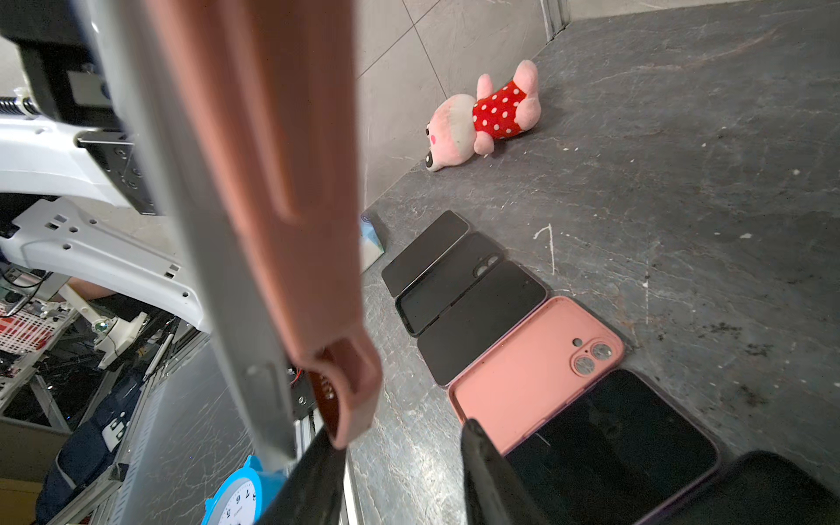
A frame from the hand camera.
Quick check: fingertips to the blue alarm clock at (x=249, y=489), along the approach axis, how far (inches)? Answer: About 5.0 in.
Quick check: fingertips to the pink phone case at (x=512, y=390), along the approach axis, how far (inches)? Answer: About 5.2 in.
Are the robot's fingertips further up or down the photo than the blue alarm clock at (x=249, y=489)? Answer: Up.
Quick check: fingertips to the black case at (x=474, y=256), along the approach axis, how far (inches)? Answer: About 11.3 in.
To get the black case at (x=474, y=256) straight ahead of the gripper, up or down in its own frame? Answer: Down.
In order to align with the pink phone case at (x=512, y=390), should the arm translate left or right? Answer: Right.
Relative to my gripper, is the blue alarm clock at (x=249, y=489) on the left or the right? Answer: Left.
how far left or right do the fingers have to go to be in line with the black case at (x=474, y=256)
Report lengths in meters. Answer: 0.088 m to the right.
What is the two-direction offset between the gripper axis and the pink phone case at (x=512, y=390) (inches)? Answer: 3.8 in to the right; 5.2 in down.
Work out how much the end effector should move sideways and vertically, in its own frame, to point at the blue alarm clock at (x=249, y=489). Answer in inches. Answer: 6.9 in to the left; 10.8 in down.
